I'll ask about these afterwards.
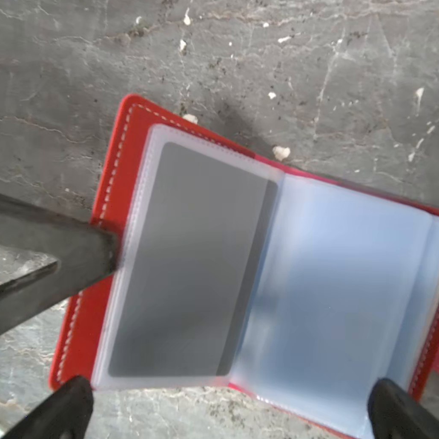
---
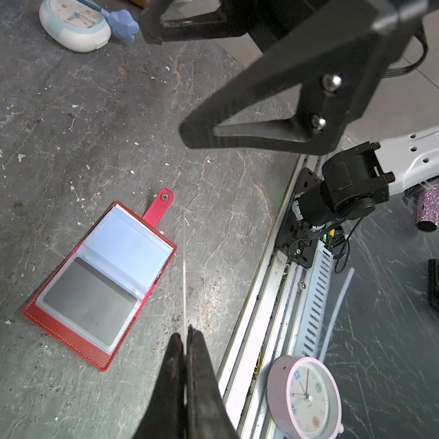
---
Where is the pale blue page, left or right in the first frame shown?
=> right
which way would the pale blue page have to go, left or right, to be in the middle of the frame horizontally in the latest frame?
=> right
